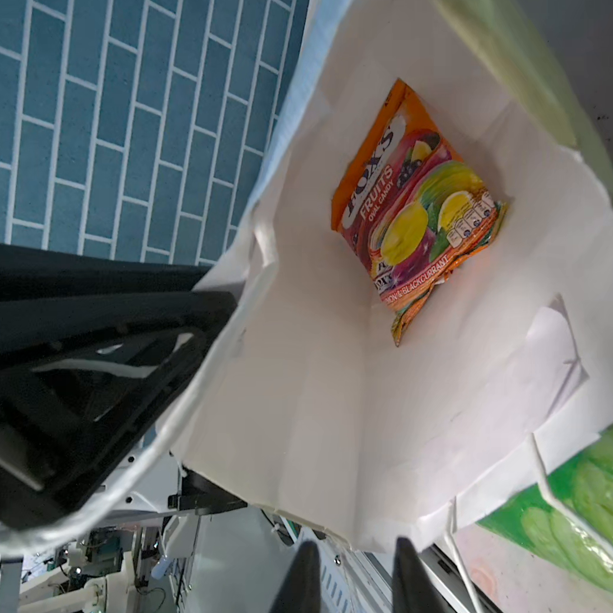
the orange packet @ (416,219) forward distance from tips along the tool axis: 19.7 cm
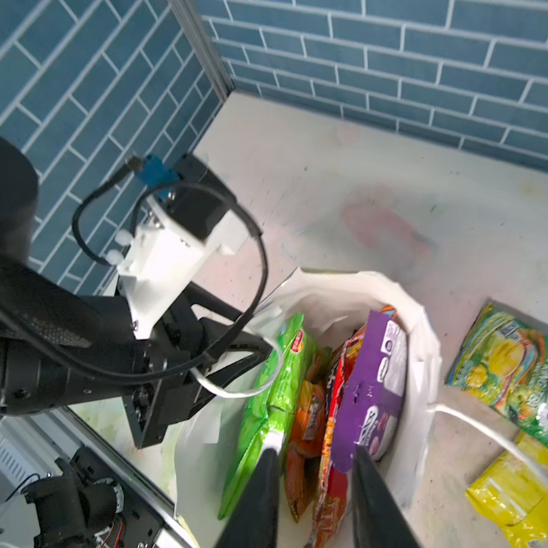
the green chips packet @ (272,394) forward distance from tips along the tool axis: 15.9 cm
